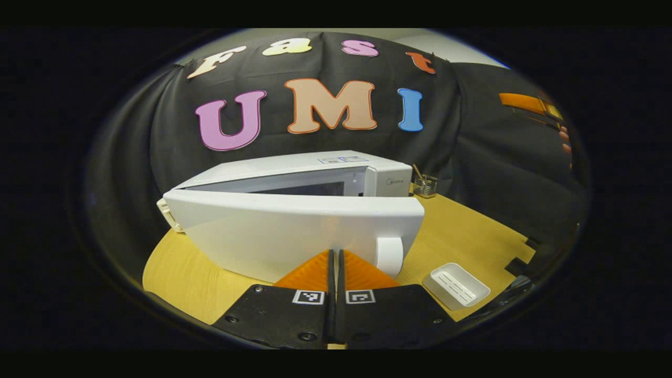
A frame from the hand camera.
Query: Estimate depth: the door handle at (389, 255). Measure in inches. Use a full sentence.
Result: The estimated depth of the door handle at (389, 255) from the camera is 5.1 inches.
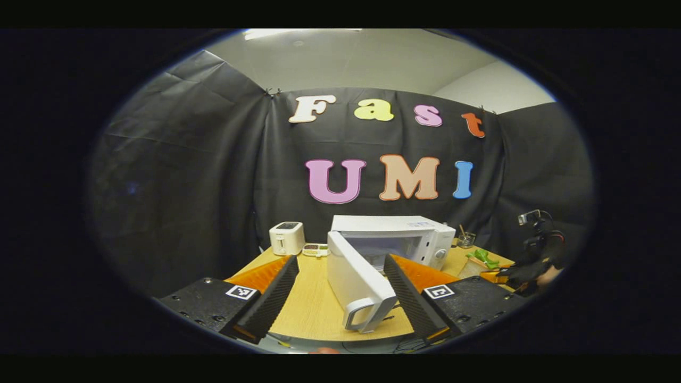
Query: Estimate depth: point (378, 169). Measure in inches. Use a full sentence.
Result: The estimated depth of point (378, 169) from the camera is 34.6 inches.
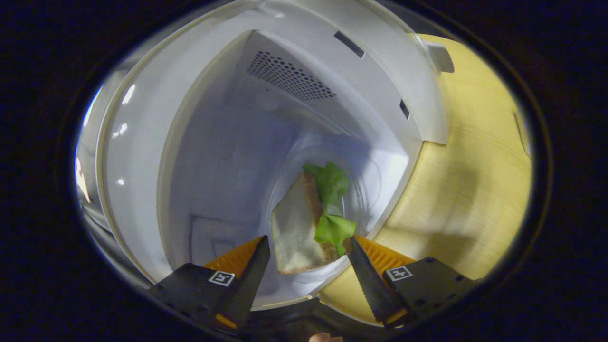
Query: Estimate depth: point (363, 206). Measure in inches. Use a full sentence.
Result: The estimated depth of point (363, 206) from the camera is 6.4 inches.
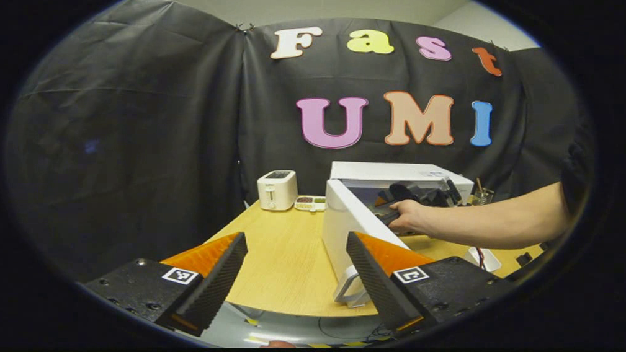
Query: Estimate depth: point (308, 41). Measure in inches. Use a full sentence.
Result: The estimated depth of point (308, 41) from the camera is 28.9 inches.
